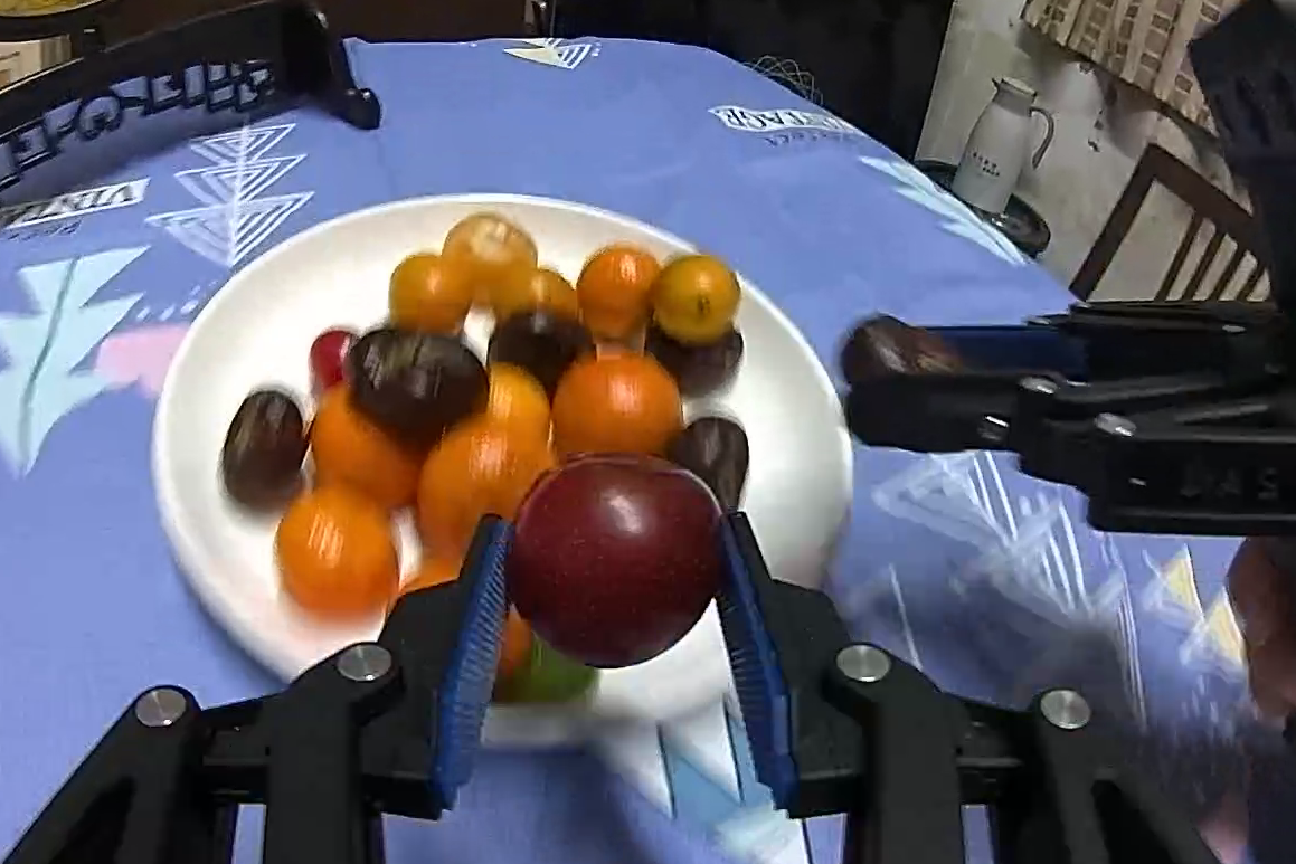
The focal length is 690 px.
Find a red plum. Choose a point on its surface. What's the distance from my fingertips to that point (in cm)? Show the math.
Where the fingertips would meet: pixel (610, 544), depth ≈ 13.1 cm
Red plum: pixel (614, 562), depth ≈ 10.1 cm
Ahead = object depth - fingertip depth = 10.1 - 13.1 = -3.0 cm
Right of the fingertips ≈ 0.1 cm
Down from the fingertips ≈ -0.5 cm
Straight-line distance = sqrt(ahead^2 + right^2 + down^2) = sqrt((-3.0)^2 + 0.1^2 + (-0.5)^2) = 3.0 cm
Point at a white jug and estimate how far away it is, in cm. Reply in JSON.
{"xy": [1008, 144], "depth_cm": 124.9}
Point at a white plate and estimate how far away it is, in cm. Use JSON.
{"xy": [790, 411], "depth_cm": 27.7}
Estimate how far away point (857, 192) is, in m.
0.487
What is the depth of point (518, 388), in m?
0.234
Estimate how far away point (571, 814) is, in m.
0.166
